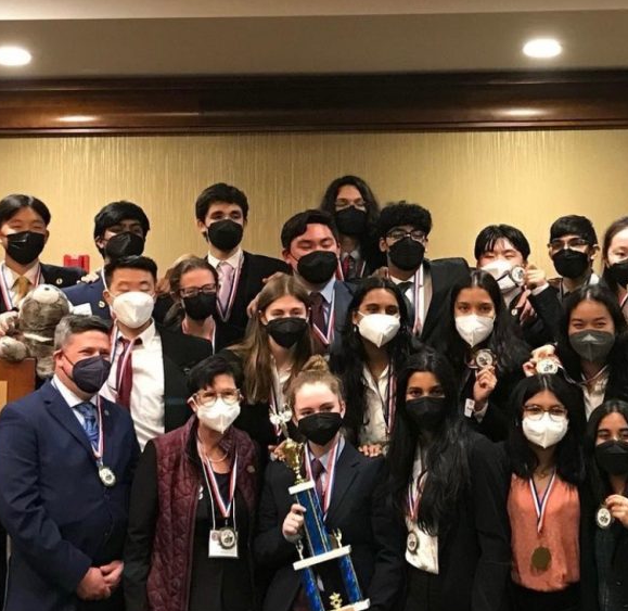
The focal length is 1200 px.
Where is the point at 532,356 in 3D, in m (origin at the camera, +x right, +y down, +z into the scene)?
(0.76, 0.18, 4.12)

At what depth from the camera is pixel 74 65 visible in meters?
6.75

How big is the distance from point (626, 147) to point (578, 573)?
3.75 metres

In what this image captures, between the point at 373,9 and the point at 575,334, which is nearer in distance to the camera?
the point at 575,334

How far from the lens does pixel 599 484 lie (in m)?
3.83

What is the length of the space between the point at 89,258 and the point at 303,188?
1330 mm

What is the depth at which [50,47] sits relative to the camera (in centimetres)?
635

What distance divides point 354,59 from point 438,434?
3.17m

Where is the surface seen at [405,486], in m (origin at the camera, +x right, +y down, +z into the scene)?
(0.30, 0.60, 3.95)

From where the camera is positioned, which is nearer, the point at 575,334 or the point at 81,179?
the point at 575,334

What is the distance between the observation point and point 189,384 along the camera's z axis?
4.09 meters

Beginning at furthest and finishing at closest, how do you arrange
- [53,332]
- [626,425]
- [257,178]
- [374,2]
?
[257,178] > [374,2] > [53,332] > [626,425]

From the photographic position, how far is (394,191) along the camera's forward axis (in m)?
7.08

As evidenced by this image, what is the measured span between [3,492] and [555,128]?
4233 millimetres

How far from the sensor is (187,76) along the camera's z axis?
6979 millimetres

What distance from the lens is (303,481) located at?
3910 mm

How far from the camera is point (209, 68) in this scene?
22.3ft

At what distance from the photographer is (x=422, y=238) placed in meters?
4.74

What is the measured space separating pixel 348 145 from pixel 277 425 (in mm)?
3266

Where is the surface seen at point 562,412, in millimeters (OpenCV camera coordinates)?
(809, 350, 3860)

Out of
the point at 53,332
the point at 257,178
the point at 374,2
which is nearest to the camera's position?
the point at 53,332

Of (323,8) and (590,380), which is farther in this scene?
(323,8)

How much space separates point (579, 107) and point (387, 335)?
326 cm
